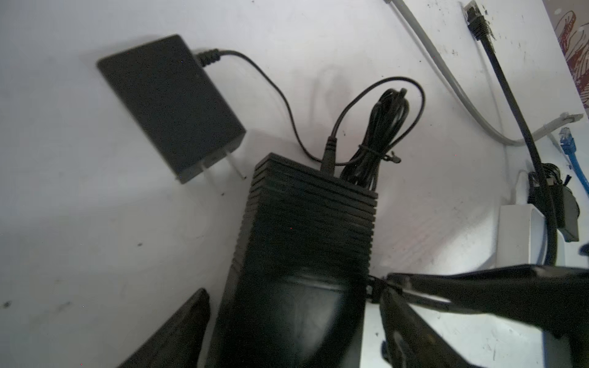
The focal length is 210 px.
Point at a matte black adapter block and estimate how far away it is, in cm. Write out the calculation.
Location: (156, 77)
Edge pixels: (139, 124), (207, 76)
Size in the image = √((207 − 139)² + (124 − 76)²) = 83 px
Actual size ≈ 3.3 cm
Depth = focal length × actual size ÷ size in the image = 210 × 3.3 ÷ 83 = 8.3 cm
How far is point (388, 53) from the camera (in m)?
0.185
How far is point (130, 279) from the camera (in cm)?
8.8
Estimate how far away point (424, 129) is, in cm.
18.6
